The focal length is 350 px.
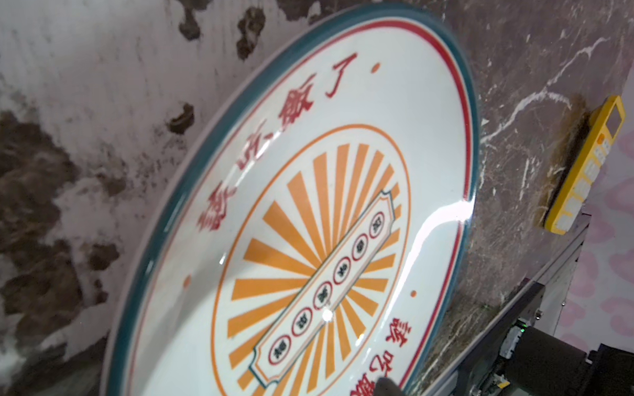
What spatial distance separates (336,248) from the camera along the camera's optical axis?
155 mm

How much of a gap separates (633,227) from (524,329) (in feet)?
1.088

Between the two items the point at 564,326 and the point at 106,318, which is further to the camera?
the point at 564,326

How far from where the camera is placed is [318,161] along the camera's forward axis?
128mm

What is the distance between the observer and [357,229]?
16.3 cm

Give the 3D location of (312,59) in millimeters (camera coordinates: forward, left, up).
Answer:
(92, 2, 33)

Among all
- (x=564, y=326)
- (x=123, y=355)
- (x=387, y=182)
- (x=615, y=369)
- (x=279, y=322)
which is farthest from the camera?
(x=564, y=326)

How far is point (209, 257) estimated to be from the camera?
100 millimetres

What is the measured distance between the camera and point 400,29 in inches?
4.63

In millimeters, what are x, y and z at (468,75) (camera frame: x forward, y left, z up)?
(165, -61, 48)

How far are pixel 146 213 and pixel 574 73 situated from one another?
1.280 feet

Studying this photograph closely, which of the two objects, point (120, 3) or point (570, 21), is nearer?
point (120, 3)

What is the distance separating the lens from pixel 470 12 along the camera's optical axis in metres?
0.199

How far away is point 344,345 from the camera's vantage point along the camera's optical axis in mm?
180

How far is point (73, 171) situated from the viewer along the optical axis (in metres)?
0.077

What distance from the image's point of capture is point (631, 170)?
0.623 m

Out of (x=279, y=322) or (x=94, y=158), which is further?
(x=279, y=322)

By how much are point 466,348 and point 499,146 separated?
19.4 cm

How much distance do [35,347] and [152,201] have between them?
0.048 m

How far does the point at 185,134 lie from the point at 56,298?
54mm

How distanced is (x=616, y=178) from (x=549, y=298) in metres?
0.200

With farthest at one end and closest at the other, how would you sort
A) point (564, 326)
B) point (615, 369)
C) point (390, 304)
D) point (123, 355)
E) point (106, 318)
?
point (564, 326) → point (615, 369) → point (390, 304) → point (106, 318) → point (123, 355)

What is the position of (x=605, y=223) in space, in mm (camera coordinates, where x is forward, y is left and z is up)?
(659, -437, -37)
